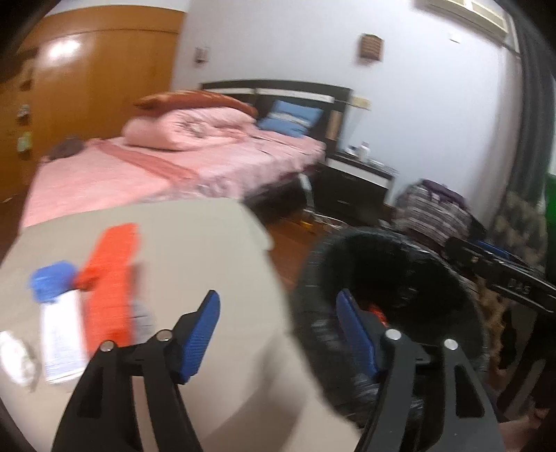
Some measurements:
(1) Tell me the distance from the camera to the spot at (264, 102).
Solution: ~69.5 inches
(2) Out of the grey desk at (180, 250) and the spot at (200, 289), which is closer in?
Solution: The spot at (200, 289)
(3) What distance is the spot at (150, 269) from the camera at?
Solution: ~9.4 inches
(4) Estimate the distance that separates the grey desk at (180, 250) and the spot at (385, 191).
Solution: ~52.6 inches
(5) How far is the spot at (216, 250) from where the picture was taken?
Solution: ~11.6 inches
(6) How distant is the spot at (270, 340) from the spot at (200, 289)?
Solution: ~4.0 inches
(7) How far into the scene is the spot at (270, 340), counting from the camera?
Solution: ~7.6 inches
